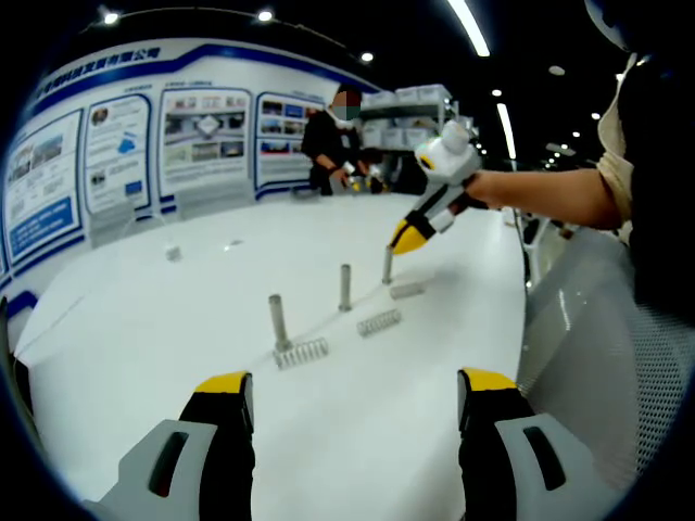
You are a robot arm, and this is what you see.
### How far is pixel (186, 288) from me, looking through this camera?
12.1 inches

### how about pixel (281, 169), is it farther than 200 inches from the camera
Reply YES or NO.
NO

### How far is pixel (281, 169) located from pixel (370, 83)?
83.4 inches

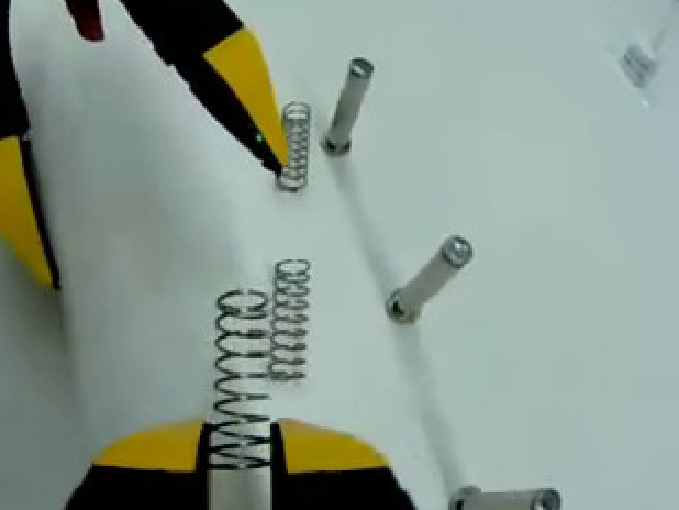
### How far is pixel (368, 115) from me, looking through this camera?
10.6 inches

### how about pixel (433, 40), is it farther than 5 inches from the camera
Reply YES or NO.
YES

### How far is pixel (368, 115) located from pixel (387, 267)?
3.9 inches

